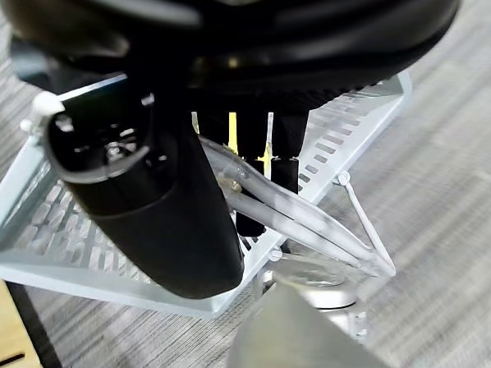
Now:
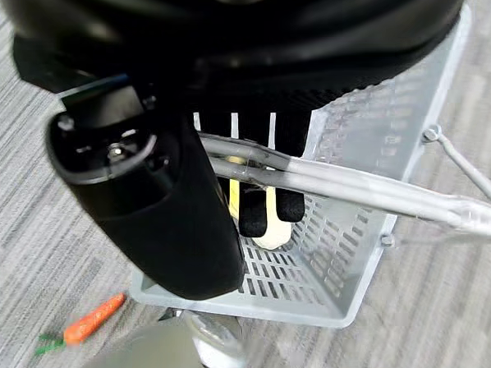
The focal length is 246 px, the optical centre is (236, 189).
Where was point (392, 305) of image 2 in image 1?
[432, 292]
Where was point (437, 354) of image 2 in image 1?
[462, 353]
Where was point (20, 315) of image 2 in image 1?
hidden
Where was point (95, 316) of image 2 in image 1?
hidden
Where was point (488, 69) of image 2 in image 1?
out of view
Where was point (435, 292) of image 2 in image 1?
[485, 297]
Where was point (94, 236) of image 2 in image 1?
hidden
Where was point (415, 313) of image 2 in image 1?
[453, 308]
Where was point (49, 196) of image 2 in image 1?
hidden
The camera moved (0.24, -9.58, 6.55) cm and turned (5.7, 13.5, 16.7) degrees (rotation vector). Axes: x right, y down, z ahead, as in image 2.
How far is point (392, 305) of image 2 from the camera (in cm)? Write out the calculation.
Same point in image 1: (432, 292)
Lens distortion: small
With the camera's turn undone = (432, 292) rotated by (-5.7, -13.5, -16.7) degrees = (377, 257)
Parallax in y = 257 - 305 = -48 px
Pixels from centre = 257 - 189 = 68 px
Depth = (focal length × move down - pixels from centre × move ahead) / parallax = (246 × (-9.58) - 68 × 6.55) / (-48) = (-2356.68 - 445.4) / (-48) = -2802.08 / (-48) = 58.4 cm
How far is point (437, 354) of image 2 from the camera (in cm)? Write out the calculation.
Same point in image 1: (462, 353)
Lens distortion: too large to triangulate
Estimated depth ≈ 55.4 cm
